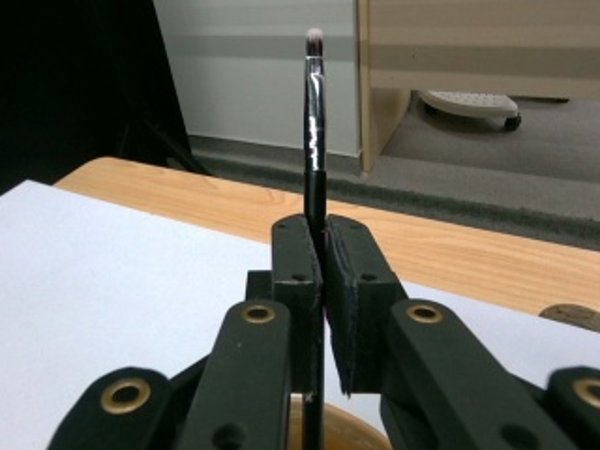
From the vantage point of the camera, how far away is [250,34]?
1329 mm

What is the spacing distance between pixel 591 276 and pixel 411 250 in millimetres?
124

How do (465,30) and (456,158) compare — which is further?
(456,158)

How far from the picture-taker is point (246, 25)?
131.4 cm

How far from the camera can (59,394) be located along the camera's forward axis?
0.24 meters

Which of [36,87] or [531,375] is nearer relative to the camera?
[531,375]

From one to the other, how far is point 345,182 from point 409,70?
1.433ft

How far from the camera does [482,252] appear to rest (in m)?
0.33

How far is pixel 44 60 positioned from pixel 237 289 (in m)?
1.10

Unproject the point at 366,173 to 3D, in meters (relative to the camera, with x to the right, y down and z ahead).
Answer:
(0.244, -0.191, 1.525)

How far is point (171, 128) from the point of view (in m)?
1.45

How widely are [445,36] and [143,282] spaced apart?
44.97 inches

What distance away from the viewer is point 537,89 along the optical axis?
114.3 cm

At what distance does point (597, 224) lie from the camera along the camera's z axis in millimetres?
1216

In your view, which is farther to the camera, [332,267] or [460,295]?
[460,295]

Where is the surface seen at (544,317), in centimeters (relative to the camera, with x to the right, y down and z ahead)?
(16.1, 6.1, 27.6)

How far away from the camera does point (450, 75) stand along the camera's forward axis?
47.63 inches

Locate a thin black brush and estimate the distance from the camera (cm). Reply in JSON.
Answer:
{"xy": [312, 122], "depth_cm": 9.0}
